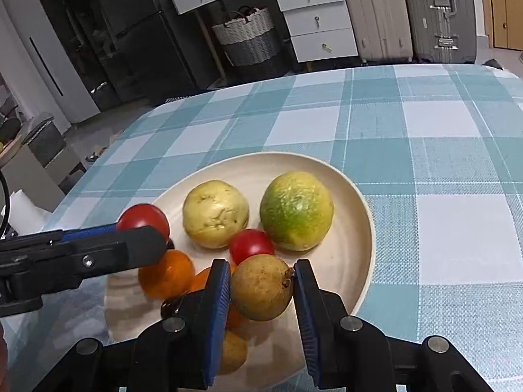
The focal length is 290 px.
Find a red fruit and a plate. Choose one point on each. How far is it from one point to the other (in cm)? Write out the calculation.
Red fruit: pixel (250, 242), depth ≈ 18.3 cm
Plate: pixel (342, 261), depth ≈ 17.9 cm
Gap across the image ≈ 6.0 cm
Depth gap = 18.3 - 17.9 = 0.4 cm
Total distance = √(gap across the image² + depth gap²) = √(6.0² + 0.4²) = 6.0 cm
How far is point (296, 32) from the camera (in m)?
1.408
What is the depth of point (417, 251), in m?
0.170
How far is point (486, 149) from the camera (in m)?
0.204
